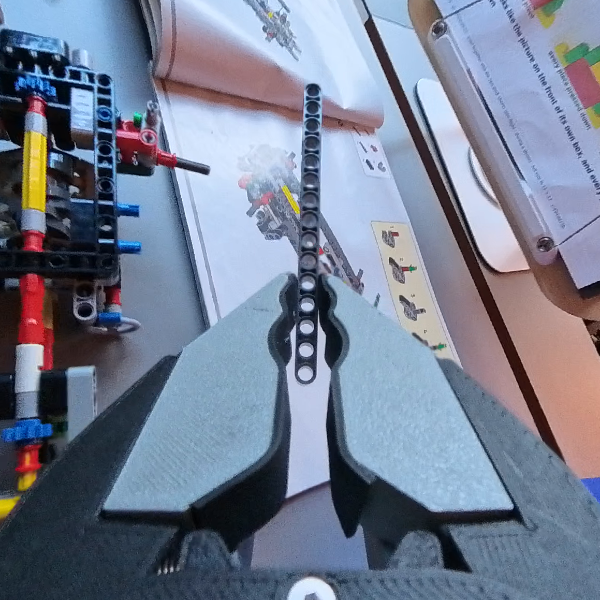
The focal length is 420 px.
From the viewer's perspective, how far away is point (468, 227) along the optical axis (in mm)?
410

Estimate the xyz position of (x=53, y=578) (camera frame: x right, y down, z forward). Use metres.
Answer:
(-0.033, 0.037, 0.055)

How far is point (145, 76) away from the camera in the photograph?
0.268 metres

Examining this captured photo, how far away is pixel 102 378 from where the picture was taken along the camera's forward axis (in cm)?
19.3

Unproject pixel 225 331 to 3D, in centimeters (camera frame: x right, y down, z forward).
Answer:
(-1.8, 0.8, 10.5)

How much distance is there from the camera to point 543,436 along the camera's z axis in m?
0.366

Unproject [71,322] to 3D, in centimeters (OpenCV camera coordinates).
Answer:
(-10.5, 1.1, 19.5)

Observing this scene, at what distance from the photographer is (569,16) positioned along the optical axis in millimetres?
316

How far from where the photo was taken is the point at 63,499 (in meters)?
0.065

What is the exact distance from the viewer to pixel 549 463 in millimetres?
70

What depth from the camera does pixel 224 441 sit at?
0.074 metres

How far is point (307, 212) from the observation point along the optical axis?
155mm
